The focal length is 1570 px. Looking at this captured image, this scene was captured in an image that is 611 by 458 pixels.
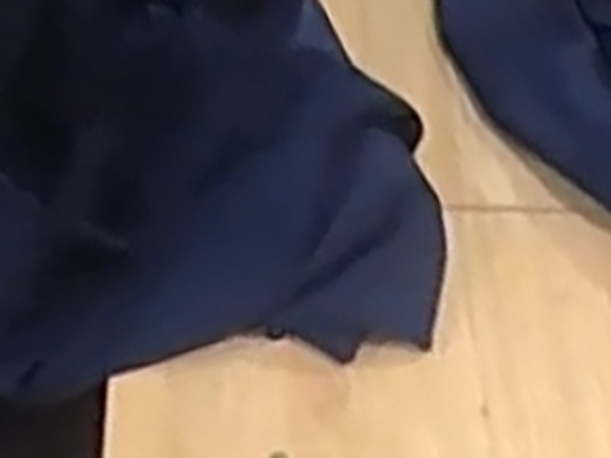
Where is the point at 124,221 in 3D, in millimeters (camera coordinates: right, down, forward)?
(-79, -3, 687)

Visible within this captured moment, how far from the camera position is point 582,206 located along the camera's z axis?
762 mm

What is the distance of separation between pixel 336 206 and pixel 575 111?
0.154 meters

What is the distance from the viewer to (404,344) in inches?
27.13

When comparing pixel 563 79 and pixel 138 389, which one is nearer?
pixel 138 389

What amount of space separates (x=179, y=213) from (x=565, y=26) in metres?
0.241

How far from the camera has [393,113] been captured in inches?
28.89

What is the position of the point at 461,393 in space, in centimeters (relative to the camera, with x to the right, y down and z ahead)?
(6.6, 7.0, 68.2)

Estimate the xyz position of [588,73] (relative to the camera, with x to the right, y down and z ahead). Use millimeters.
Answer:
(143, -79, 794)

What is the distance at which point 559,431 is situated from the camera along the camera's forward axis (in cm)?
67.2

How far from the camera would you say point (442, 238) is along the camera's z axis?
0.712m

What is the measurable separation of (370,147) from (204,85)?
0.080 meters

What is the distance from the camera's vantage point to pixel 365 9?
0.843 metres

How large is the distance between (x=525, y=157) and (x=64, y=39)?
0.233 meters

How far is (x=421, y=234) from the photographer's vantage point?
2.309 feet

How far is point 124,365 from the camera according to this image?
2.215ft

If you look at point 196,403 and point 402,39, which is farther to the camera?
point 402,39

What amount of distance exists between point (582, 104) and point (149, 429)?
27.7 cm

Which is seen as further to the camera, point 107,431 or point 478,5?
point 478,5

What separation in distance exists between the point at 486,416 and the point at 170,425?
134 mm

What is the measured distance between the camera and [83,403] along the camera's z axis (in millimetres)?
674
